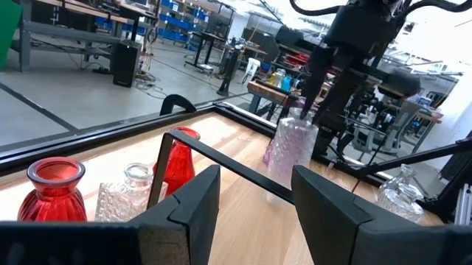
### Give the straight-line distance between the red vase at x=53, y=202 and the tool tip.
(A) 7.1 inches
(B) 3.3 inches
(A) 7.1 inches

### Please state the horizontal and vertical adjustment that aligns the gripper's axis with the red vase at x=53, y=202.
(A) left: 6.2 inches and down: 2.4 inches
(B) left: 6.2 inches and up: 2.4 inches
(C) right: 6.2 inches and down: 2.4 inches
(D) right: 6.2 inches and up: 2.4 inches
(A) left: 6.2 inches and down: 2.4 inches

